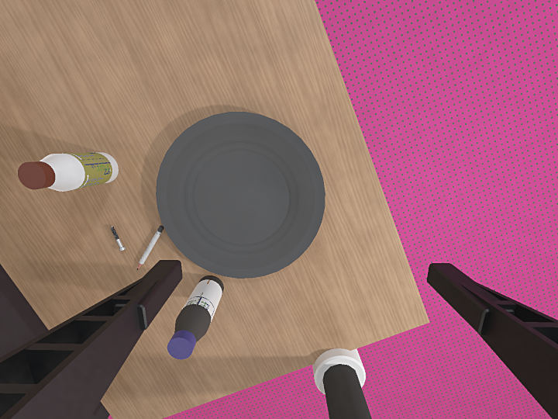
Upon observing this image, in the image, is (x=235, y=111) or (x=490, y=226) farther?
(x=490, y=226)

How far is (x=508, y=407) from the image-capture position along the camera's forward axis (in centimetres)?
154.0

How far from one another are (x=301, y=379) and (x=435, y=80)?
65.53 inches

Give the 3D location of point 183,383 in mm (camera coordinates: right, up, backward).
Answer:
(-178, -324, -493)

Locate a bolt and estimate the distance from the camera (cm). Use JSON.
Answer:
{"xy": [117, 239], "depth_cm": 42.2}

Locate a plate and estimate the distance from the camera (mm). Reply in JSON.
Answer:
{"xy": [240, 195], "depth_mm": 407}

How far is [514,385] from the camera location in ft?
4.935

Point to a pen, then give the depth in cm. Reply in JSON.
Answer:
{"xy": [150, 246], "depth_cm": 42.4}

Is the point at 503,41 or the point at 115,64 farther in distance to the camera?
the point at 503,41

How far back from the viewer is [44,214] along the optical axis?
1.382 ft

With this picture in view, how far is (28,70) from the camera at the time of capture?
373 millimetres

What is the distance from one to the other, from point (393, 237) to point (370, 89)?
37.48 inches

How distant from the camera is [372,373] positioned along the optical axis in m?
1.494

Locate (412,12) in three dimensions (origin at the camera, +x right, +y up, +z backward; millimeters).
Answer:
(550, 808, -1090)

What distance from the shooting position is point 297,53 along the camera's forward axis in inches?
14.39

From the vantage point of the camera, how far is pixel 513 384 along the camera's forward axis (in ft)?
4.931

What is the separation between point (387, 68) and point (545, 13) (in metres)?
0.660

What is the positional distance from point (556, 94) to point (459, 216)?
643 millimetres

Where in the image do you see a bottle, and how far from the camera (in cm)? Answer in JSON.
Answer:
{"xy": [195, 316], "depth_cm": 34.1}

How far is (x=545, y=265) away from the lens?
1338mm
